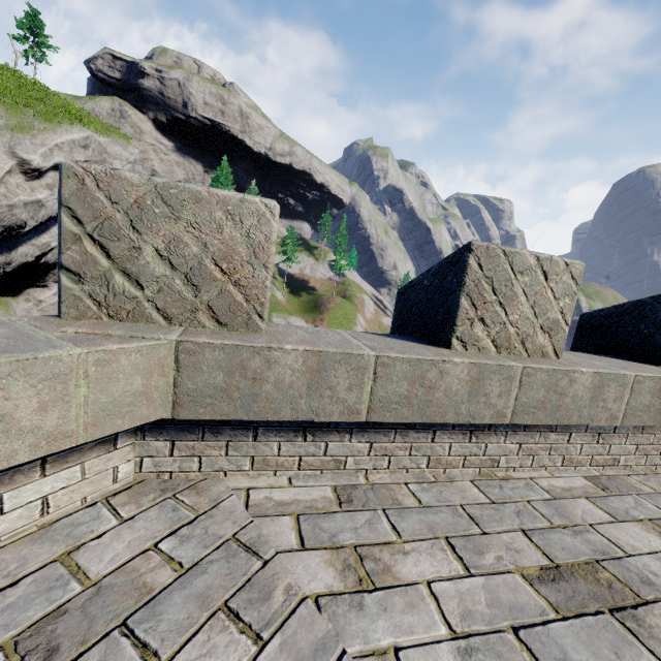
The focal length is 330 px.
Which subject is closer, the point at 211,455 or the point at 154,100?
the point at 211,455

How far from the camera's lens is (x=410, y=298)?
373 centimetres

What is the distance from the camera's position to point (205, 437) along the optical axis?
236cm

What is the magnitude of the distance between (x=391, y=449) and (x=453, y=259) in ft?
5.83

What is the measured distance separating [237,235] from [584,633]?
9.78 ft

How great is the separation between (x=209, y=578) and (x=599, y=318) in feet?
18.0

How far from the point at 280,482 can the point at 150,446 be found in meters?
0.95

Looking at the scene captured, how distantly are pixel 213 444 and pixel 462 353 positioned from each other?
7.08 feet

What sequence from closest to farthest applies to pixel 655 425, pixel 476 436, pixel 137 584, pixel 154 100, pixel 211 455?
pixel 137 584 < pixel 211 455 < pixel 476 436 < pixel 655 425 < pixel 154 100

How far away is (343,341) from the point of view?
8.85 feet

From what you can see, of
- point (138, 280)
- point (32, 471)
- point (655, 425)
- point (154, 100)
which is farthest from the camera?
point (154, 100)

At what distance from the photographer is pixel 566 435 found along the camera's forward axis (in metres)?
3.19

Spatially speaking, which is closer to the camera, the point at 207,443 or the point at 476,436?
the point at 207,443

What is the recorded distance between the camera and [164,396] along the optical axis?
2.07 metres

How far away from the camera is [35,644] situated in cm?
130

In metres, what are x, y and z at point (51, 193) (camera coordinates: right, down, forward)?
(-23.50, -11.51, 27.80)

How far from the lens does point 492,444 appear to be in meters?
2.99

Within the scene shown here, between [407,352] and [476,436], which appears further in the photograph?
[476,436]

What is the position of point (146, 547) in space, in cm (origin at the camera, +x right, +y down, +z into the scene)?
(-100, 118, 179)

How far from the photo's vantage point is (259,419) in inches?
89.9

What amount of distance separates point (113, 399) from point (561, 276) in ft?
12.3

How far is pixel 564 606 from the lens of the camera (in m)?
1.80

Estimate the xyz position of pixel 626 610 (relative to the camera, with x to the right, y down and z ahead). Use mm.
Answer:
(1612, 1528, 1801)
